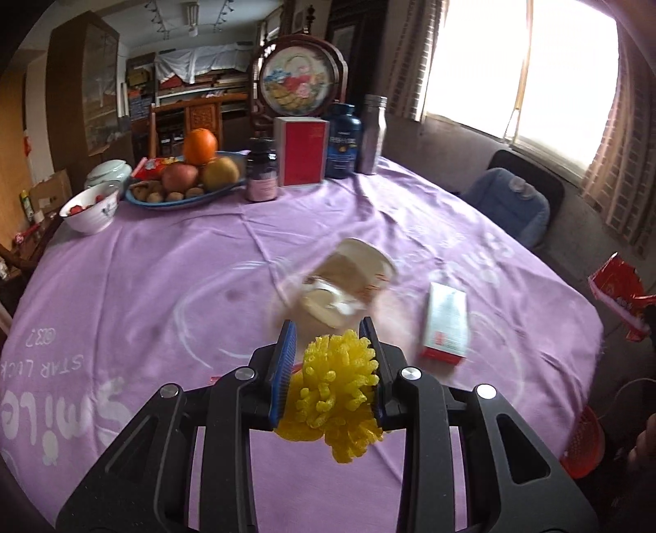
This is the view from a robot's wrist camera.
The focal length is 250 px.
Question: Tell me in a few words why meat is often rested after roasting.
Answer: To keep its juices in

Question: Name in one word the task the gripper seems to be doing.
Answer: Grasping

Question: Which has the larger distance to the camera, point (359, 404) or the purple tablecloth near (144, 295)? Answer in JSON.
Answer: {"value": "purple tablecloth near (144, 295)"}

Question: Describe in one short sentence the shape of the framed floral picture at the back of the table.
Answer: The framed floral picture is round.

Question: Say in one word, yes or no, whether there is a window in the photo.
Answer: Yes

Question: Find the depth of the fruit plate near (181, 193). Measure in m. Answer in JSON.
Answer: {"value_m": 0.413}

